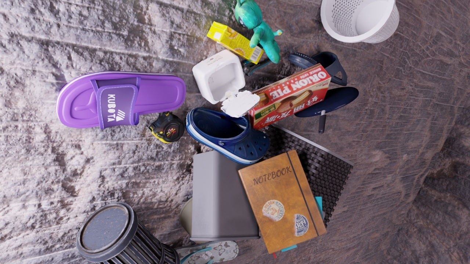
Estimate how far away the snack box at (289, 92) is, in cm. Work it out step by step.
Opposite edges: (248, 115), (331, 77)
Real size ≈ 25.0 cm
Size in the image = √((331 - 248)² + (115 - 77)²) = 91 px
Focal length ≈ 340 px
Depth = focal length · real size / size in the image = 340 · 25.0 / 91 = 93.4 cm
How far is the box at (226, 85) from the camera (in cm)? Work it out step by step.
Opposite edges: (210, 56), (241, 116)
Real size ≈ 15.9 cm
Size in the image = √((241 - 210)² + (116 - 56)²) = 68 px
Depth = focal length · real size / size in the image = 340 · 15.9 / 68 = 79.5 cm
